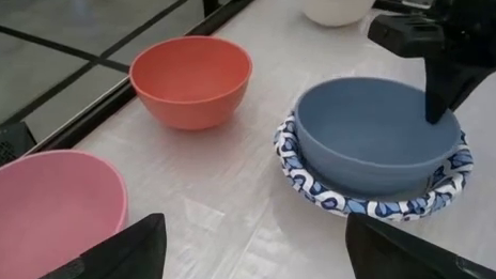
Question: To pick up the blue bowl at column 374, row 149, how wide is it across (inches)? Just the number.
Answer: 5.8

Question: Is the pink bowl at column 42, row 210 farther from the camera than the red bowl at column 189, row 74, or is it the other way around?
Answer: red bowl

Question: Give an estimate of the distance between the red bowl at column 189, row 74 and the blue bowl at column 374, row 149. (in inches) Just the number.
Answer: 10.5

